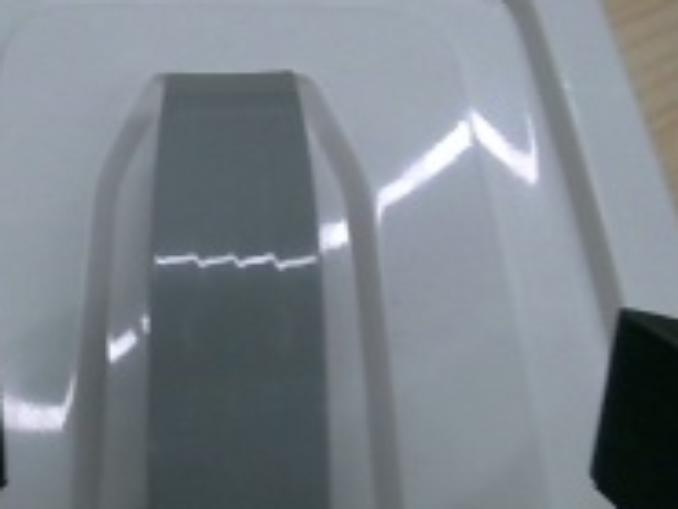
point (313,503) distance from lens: 10.4 cm.
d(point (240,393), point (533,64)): 11.7 cm.
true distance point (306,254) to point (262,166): 1.8 cm.
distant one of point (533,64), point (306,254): Point (533,64).
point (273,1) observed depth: 18.9 cm.
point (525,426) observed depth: 14.9 cm.
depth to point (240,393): 10.7 cm.
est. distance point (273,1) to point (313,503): 12.6 cm.
